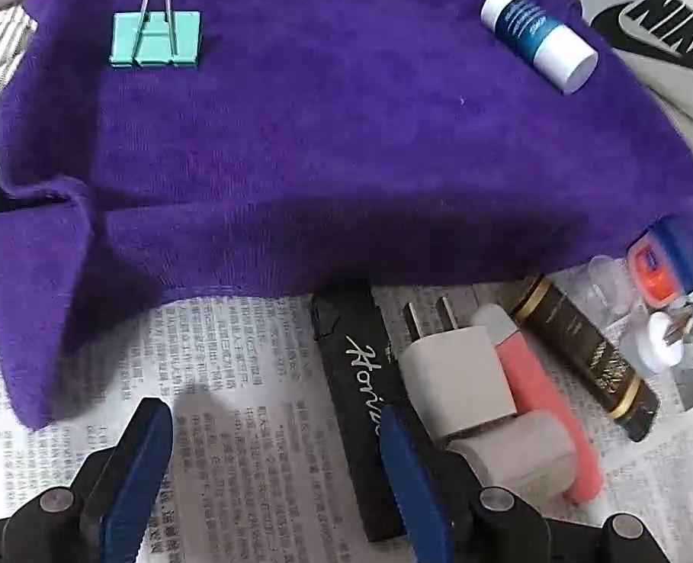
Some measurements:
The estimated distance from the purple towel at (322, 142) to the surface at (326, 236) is 7.0 cm.
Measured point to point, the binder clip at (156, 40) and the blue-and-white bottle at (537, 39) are 21.5 cm apart.
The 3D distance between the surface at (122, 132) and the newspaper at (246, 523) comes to 15.2 cm.
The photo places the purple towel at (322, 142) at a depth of 18.4 cm.
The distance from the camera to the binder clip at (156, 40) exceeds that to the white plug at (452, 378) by 5.7 cm.
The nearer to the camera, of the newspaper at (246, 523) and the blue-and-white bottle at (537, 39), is the newspaper.
